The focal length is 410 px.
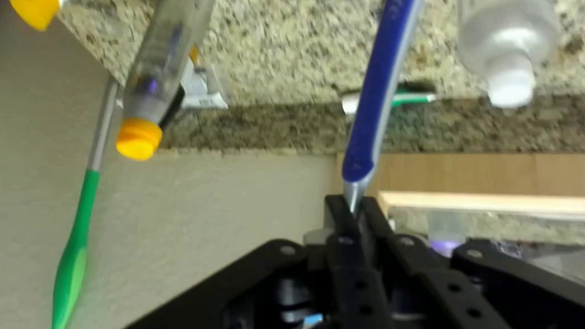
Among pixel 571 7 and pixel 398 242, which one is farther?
pixel 571 7

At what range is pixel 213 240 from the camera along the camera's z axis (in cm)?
56.3

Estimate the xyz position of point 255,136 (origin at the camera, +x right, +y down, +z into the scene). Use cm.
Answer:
(-5.2, -3.9, 58.0)

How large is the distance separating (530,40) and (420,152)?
0.253m

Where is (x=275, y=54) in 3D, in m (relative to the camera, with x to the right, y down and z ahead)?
(-0.020, -0.132, 0.497)

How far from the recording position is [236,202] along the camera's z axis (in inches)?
22.67

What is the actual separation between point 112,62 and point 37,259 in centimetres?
30.7

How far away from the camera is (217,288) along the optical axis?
0.101 meters

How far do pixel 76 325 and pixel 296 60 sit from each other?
46.3 centimetres

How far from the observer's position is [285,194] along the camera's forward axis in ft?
1.862

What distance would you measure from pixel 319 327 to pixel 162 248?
52.2 cm

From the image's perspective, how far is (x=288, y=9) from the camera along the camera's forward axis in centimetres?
43.5

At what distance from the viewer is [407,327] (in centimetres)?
9.3

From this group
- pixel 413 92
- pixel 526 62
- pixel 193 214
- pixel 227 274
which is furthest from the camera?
pixel 193 214

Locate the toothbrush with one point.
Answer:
(382, 78)

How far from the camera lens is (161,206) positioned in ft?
1.948

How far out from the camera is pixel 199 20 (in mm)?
399

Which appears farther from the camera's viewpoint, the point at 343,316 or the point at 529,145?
the point at 529,145
